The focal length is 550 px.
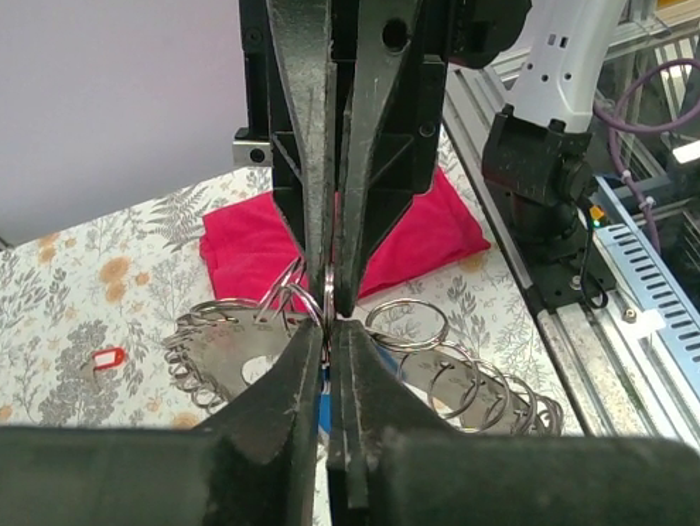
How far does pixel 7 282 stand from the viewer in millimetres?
784

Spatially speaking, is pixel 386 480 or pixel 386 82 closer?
pixel 386 480

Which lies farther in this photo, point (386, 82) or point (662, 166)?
point (662, 166)

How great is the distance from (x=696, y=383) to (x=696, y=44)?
499mm

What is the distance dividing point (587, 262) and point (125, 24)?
1.956ft

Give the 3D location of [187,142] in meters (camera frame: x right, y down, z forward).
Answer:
(-0.239, -0.177, 0.801)

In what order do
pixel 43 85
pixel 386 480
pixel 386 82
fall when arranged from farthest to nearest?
pixel 43 85 > pixel 386 82 > pixel 386 480

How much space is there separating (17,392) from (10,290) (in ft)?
0.617

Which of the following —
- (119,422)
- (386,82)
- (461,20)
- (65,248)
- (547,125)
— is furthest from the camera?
(65,248)

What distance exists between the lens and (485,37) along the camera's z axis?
0.192 meters

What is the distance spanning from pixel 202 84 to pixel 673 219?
59.2cm

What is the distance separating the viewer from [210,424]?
7.8cm

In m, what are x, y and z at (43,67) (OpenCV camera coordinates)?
(-0.390, -0.249, 0.685)

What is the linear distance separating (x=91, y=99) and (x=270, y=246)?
13.05 inches

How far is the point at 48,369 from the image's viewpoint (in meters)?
0.660

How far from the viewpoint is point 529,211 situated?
0.534 meters

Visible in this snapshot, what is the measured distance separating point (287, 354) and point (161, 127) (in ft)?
2.431

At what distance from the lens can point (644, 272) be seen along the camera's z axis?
530 mm

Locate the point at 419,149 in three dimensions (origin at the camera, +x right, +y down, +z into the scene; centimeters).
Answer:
(2.5, -4.1, 19.8)

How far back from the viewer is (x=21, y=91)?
702mm

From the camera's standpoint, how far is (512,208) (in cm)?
55.6

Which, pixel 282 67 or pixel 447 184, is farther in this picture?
pixel 447 184

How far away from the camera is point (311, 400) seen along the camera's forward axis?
0.295ft
